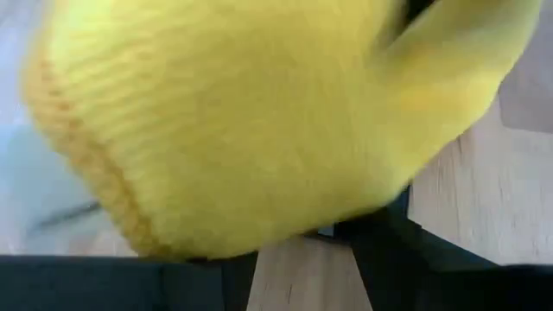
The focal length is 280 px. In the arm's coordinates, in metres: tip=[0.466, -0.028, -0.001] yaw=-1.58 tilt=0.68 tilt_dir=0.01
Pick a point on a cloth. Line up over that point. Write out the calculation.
Cloth: at (260, 121)
Spot straight below the gripper: (304, 207)
Offset right in the image ≈ -0.013 m
Offset up in the image ≈ 0.013 m
Image right, in the arm's axes = (cos(yaw), sin(yaw)) = (cos(-1.58), sin(-1.58)) = (-0.009, -1.000)
Image up, in the arm's axes = (-sin(yaw), cos(yaw)) = (1.000, -0.009)
Move = offset right × image right + offset up × image up = -0.013 × (-0.009, -1.000) + 0.013 × (1.000, -0.009) = (0.013, 0.013) m
New position = tip + move = (0.466, -0.028) + (0.013, 0.013) = (0.479, -0.015) m
Length of the move = √(0.013² + 0.013²) = 0.018 m
Already lined up (within 0.02 m)? 0.018 < 0.02, so yes
